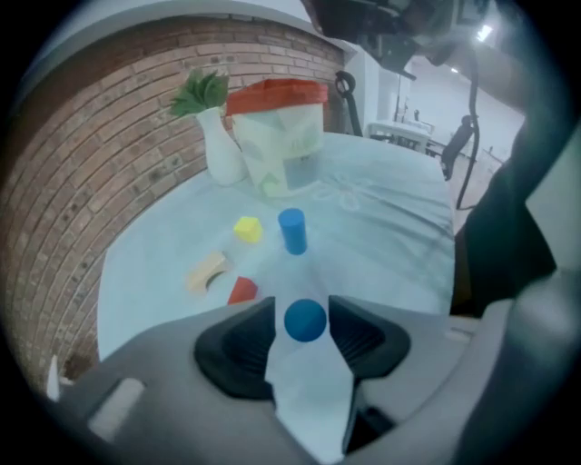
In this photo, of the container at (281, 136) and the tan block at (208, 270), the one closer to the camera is the tan block.
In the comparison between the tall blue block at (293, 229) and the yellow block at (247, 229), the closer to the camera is the tall blue block.
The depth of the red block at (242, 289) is 14.0 centimetres.
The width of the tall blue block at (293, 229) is 2.8 centimetres.
